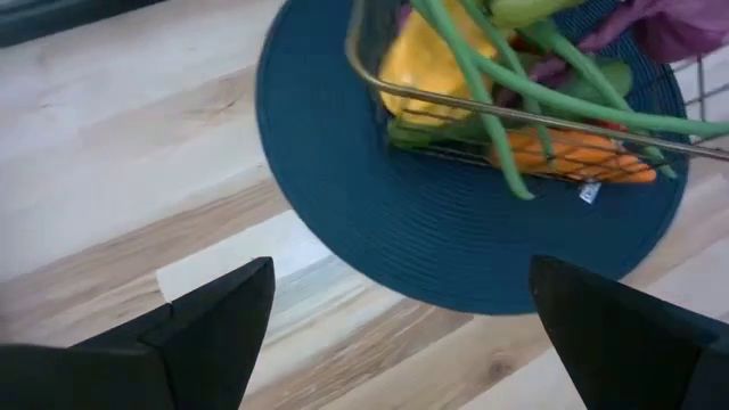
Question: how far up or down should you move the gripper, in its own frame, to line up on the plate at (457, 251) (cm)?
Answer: down 6.9cm

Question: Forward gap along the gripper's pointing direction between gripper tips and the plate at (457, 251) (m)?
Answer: 0.152m

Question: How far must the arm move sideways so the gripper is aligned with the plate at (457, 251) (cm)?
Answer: right 5.6cm

